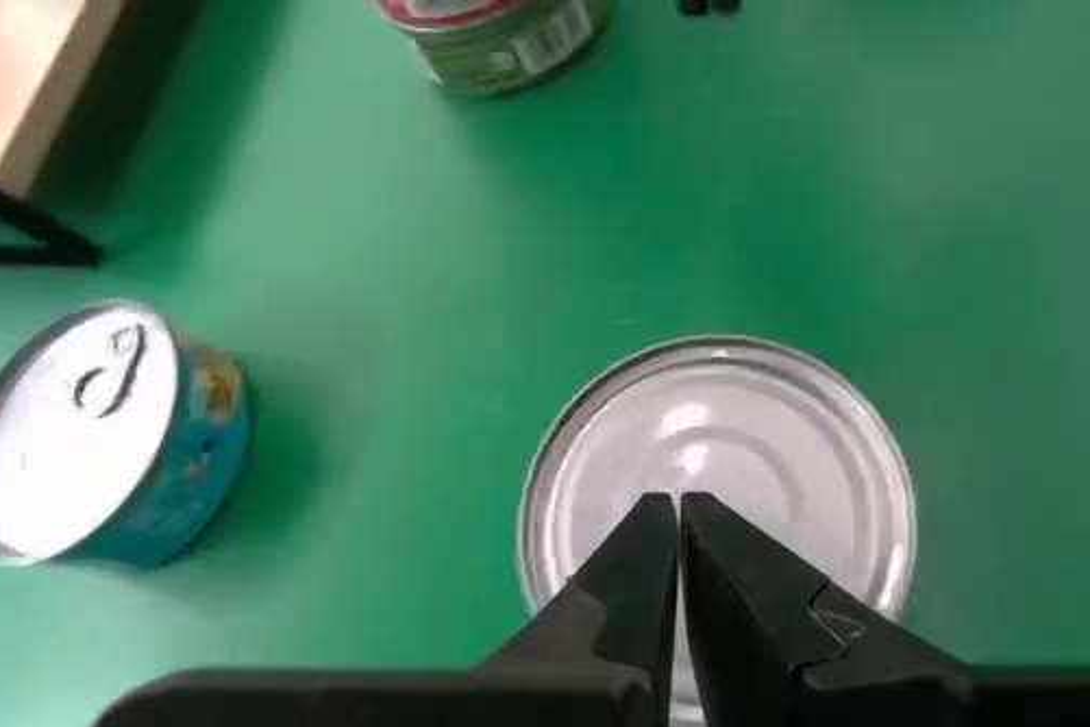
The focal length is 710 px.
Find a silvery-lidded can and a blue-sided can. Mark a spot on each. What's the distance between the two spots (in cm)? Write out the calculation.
Silvery-lidded can: at (784, 471), depth ~ 14.4 cm
Blue-sided can: at (98, 436), depth ~ 21.2 cm
Gap across the image ~ 19.1 cm
Depth gap = 21.2 - 14.4 = 6.8 cm
Total distance = sqrt(gap across the image**2 + depth gap**2) = sqrt(19.1**2 + 6.8**2) = 20.3 cm
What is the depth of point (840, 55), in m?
0.223
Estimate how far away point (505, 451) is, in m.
0.207
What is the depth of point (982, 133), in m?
0.200
